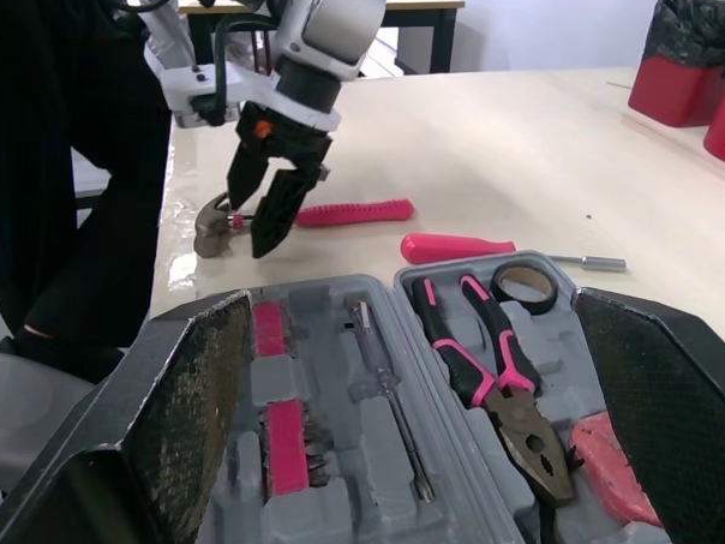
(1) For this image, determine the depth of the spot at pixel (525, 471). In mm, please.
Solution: Around 215 mm.
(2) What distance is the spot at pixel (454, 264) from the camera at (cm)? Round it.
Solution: 32 cm, roughly.
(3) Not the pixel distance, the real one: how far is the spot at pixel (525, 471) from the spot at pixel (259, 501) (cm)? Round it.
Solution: Just about 12 cm.
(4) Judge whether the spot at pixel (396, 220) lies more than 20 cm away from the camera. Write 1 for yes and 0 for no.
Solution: 1
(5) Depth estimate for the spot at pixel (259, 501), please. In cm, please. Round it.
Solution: It's 21 cm away.
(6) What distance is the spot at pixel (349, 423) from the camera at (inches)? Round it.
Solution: Maybe 9 in.
